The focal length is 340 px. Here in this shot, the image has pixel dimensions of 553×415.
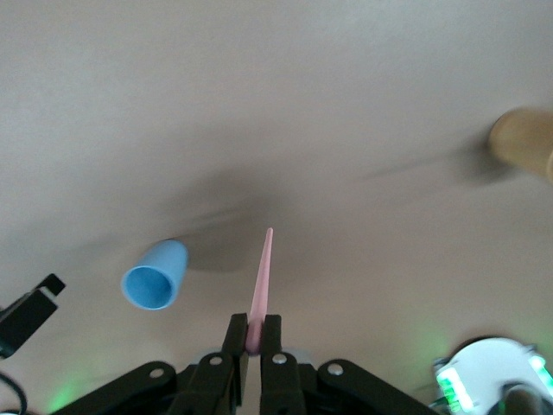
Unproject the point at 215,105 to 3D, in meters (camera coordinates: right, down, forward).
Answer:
(-0.091, -0.149, 0.483)

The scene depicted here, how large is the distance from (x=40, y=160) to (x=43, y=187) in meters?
0.05

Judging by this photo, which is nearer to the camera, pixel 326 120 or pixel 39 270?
pixel 326 120

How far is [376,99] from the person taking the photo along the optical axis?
469 millimetres

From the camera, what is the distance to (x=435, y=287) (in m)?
0.59

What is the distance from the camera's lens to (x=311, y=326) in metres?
0.64

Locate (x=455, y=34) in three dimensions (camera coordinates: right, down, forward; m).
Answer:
(0.231, -0.228, 0.432)

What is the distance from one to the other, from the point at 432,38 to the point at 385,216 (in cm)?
26.0

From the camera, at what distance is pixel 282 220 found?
55.1cm

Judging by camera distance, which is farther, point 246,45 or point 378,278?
point 378,278

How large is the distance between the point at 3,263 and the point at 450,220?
2.589 feet

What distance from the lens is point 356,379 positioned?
0.340 ft

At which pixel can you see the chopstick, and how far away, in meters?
[260,285], 0.196 meters

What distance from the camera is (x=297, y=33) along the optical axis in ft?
1.44

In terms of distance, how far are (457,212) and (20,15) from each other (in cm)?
69.0

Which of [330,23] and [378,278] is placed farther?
[378,278]

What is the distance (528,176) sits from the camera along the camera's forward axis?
0.50 m

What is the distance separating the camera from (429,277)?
584 millimetres
